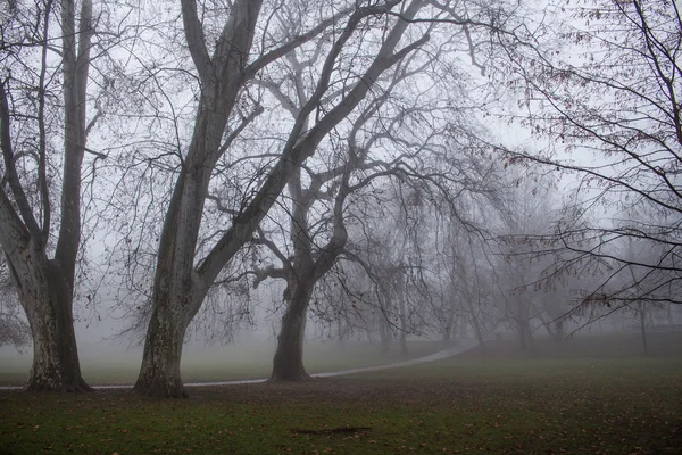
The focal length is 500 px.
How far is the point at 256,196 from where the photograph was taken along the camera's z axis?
35.7ft

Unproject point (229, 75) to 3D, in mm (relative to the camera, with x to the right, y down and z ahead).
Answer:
(-2430, -3294, 10852)

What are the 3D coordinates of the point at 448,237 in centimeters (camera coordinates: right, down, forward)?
(272, 24, 1265)

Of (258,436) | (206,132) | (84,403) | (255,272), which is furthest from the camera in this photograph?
(255,272)

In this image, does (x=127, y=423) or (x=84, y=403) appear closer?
(x=127, y=423)

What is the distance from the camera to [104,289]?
16328mm

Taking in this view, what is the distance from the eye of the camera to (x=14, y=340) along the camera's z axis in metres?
25.7

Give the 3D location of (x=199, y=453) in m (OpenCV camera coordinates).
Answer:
(-1.74, 2.77, 6.14)

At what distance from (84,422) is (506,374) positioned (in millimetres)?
18392

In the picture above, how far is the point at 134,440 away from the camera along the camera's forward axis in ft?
21.1

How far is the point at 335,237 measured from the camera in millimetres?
15242

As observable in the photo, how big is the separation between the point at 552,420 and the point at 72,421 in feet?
27.0

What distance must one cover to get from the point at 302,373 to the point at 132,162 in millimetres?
10740

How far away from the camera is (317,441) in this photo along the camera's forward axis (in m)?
7.00

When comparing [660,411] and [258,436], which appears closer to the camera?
[258,436]

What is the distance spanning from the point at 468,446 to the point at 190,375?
63.0 feet

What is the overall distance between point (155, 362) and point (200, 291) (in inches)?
64.9

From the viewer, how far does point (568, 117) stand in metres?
7.38

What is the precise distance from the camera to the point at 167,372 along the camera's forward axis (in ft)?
33.0

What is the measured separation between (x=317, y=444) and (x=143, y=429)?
2467 mm

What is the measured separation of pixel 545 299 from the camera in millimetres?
38594

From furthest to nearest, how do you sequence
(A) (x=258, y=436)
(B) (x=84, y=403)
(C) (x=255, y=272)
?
(C) (x=255, y=272) > (B) (x=84, y=403) > (A) (x=258, y=436)

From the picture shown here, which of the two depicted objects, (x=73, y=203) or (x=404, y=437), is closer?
(x=404, y=437)
